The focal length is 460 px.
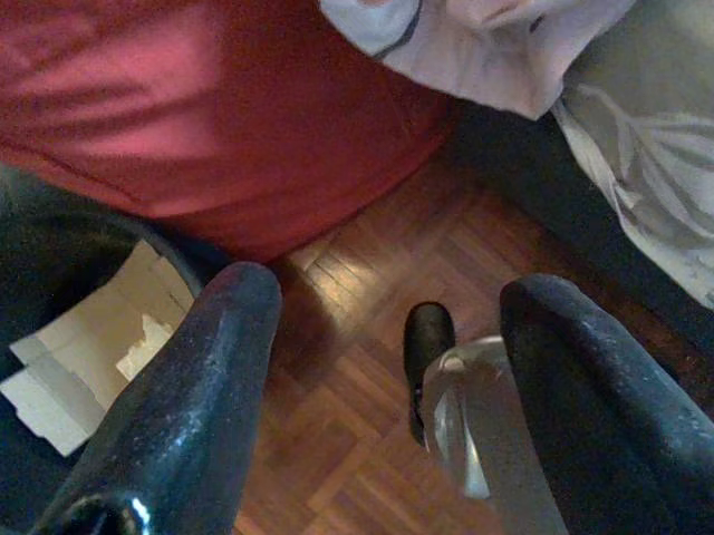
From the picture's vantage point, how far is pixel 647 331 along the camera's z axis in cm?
60.5

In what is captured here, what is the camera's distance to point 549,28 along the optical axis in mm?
250

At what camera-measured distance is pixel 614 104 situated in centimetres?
31.6

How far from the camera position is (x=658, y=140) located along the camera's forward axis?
0.305 metres

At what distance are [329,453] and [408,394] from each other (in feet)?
0.459

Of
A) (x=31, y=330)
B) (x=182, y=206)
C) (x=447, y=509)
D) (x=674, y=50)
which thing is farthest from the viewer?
(x=447, y=509)

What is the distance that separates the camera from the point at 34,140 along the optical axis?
259 mm

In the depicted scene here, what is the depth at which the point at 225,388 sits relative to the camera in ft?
0.209

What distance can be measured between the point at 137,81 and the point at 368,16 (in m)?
0.139

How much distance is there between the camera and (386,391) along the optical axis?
62.9 cm

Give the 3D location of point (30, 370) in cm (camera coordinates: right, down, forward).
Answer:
(-36.4, 11.6, 50.3)

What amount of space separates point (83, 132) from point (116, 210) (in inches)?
5.07

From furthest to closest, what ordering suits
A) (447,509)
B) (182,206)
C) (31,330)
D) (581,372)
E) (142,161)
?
(447,509) > (31,330) > (182,206) > (142,161) > (581,372)

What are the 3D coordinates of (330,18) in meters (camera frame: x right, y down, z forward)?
(-0.014, -0.147, 0.263)

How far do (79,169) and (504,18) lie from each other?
286mm

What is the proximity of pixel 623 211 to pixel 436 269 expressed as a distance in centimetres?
28.0

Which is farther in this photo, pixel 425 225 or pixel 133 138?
pixel 425 225

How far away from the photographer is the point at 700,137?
0.281 metres

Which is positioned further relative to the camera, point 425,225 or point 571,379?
point 425,225

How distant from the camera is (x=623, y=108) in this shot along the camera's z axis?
1.021 feet

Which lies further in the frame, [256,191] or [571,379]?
[256,191]

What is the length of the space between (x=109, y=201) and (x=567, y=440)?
381mm

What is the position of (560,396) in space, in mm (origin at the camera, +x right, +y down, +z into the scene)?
(35, 22, 76)
